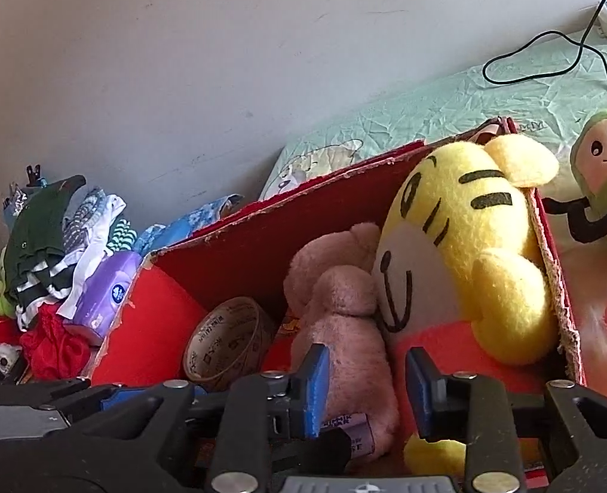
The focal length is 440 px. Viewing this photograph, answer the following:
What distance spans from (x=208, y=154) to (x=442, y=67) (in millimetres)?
440

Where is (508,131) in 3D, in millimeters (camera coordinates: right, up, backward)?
(103, 59, -205)

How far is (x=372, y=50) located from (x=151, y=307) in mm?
483

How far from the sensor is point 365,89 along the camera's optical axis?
2.147ft

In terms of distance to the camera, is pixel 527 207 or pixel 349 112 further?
pixel 349 112

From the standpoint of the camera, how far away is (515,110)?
1.469 ft

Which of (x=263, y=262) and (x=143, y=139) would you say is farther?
(x=143, y=139)

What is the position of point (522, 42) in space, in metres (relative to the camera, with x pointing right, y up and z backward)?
(0.307, 0.298, -0.539)

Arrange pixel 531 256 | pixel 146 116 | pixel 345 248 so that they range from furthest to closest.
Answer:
pixel 146 116 > pixel 345 248 > pixel 531 256

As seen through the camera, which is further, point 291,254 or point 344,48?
point 344,48

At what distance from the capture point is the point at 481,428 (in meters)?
0.070

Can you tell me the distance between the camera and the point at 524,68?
0.500 metres

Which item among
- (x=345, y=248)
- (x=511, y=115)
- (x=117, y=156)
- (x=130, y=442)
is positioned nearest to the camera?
(x=130, y=442)

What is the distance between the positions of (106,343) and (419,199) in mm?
241

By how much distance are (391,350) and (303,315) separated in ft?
0.206

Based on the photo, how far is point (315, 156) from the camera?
0.637m

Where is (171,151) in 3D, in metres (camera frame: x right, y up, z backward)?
(-0.257, 0.179, -0.816)

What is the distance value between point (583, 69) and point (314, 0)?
380 mm

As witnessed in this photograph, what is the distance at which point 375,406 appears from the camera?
0.544 ft

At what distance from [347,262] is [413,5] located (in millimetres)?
475

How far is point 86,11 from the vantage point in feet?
2.092

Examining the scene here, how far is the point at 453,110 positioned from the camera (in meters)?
0.522

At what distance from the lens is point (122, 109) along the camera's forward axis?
0.769 meters
